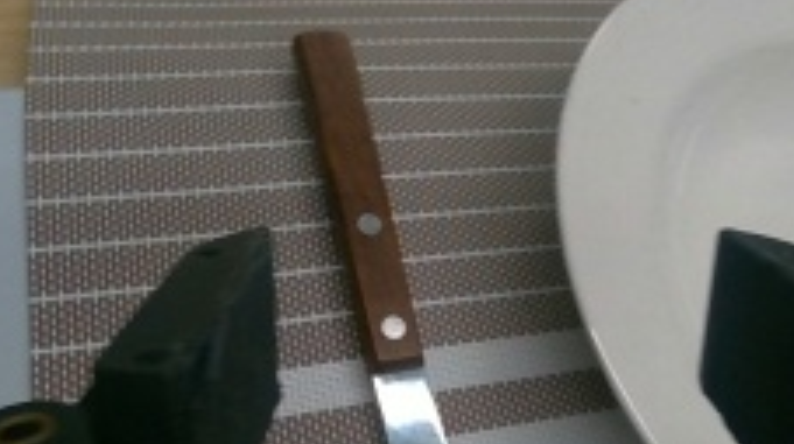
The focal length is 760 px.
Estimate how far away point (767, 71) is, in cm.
23.1
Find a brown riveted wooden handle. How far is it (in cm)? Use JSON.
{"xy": [320, 47], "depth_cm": 20.9}
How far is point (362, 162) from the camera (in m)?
0.20
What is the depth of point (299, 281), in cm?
19.3
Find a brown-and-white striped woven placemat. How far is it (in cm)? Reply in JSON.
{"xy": [166, 134], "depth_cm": 20.3}
